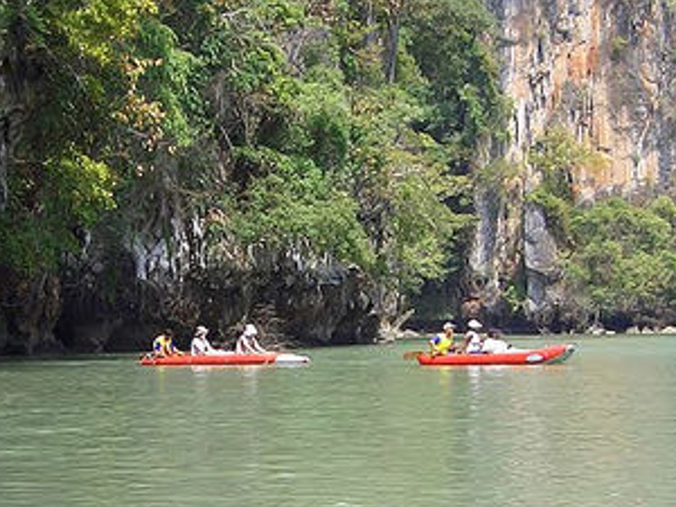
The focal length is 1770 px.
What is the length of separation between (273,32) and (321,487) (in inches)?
1141

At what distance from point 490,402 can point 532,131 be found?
4871 centimetres

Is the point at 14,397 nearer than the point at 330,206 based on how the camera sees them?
Yes

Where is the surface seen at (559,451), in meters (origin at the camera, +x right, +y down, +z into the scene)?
(1.78, 1.59, 14.25)

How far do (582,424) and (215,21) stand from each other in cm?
2178

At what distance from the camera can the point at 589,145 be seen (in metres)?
70.6

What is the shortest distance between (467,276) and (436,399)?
4208 centimetres

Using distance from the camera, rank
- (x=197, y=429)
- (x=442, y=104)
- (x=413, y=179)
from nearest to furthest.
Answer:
(x=197, y=429) → (x=413, y=179) → (x=442, y=104)

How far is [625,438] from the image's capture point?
1541 centimetres

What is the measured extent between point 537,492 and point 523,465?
162 cm

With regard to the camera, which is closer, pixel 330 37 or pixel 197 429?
pixel 197 429

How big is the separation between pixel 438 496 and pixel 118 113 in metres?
20.9

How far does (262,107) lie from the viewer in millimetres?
39447

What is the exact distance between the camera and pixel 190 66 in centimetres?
3555

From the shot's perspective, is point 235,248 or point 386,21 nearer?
point 235,248

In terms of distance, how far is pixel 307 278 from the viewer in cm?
4229

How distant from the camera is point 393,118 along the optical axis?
44.7 m

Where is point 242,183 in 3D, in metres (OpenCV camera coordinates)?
(-2.16, -1.58, 39.88)

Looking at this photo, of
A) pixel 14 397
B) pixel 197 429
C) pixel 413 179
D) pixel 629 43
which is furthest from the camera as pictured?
pixel 629 43

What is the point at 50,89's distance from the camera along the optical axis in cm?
3110

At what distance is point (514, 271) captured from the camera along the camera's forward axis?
65655 millimetres

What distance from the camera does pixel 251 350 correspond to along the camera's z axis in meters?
33.0

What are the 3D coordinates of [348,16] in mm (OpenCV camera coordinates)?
(262, -6145, 45910)
